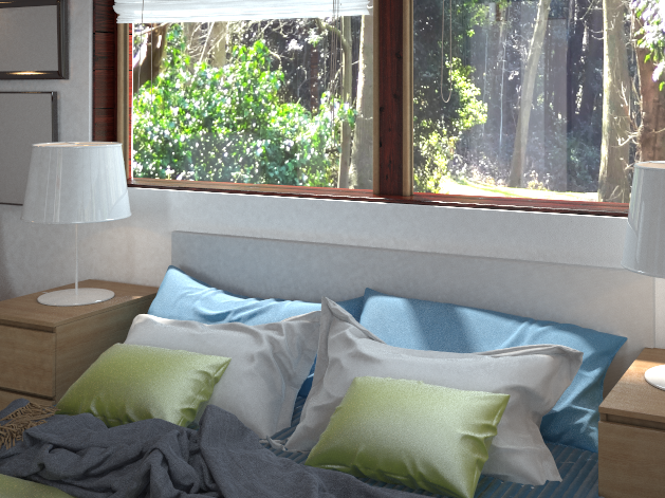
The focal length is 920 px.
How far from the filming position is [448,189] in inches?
131

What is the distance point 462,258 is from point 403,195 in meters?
0.38

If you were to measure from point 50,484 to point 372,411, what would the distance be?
31.4 inches

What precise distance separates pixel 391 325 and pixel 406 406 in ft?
2.01

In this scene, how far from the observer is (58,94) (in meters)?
4.02

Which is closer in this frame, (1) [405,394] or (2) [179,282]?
(1) [405,394]

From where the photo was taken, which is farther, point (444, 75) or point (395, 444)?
point (444, 75)

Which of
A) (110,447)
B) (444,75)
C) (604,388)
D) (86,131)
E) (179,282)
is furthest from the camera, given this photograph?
(86,131)

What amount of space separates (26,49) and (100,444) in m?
2.24

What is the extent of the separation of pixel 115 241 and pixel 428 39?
1.60 m

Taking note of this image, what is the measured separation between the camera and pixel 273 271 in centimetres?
355

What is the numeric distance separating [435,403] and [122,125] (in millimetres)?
2161

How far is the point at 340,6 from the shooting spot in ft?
11.1

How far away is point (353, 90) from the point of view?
3.46 m

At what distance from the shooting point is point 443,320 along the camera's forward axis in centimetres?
304

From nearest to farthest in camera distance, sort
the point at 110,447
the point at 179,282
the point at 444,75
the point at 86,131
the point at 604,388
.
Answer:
the point at 110,447
the point at 604,388
the point at 444,75
the point at 179,282
the point at 86,131

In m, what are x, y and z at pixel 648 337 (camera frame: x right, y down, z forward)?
(0.97, 0.27, 2.89)

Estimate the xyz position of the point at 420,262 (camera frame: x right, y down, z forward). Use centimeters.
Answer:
(30, 5, 324)

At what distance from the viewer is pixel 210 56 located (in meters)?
3.77

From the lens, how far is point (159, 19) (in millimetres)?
3834

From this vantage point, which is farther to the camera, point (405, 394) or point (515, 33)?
point (515, 33)

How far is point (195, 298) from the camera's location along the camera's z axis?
3.44 m

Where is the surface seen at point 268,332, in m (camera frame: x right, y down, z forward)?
(-0.20, 0.26, 3.05)
